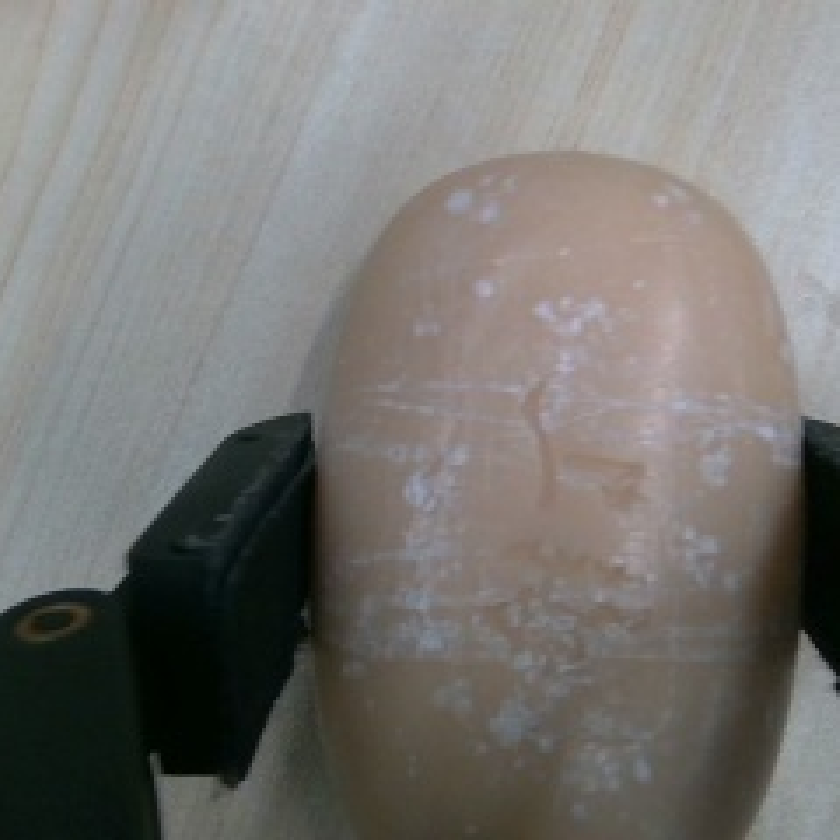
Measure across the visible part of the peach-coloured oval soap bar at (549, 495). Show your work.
Real span: about 5.1 cm
Edges: (320, 495), (799, 495)
Span in the image = 799 - 320 = 479 px
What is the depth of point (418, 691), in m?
0.072
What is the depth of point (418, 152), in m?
0.113
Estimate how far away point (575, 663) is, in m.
0.070
